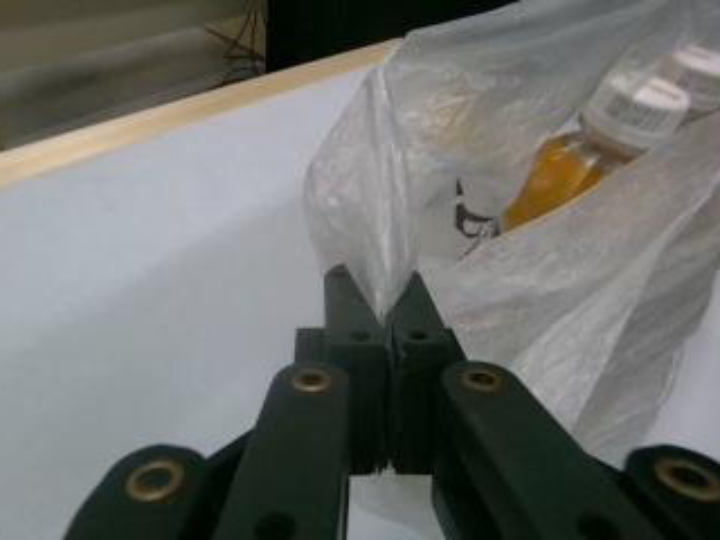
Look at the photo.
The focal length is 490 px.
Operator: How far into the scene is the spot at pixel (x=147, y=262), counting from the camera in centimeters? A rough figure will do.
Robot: 30 cm
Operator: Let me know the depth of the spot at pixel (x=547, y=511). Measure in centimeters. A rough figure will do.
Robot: 5 cm
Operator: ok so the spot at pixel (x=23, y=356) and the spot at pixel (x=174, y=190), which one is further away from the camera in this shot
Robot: The spot at pixel (x=174, y=190)
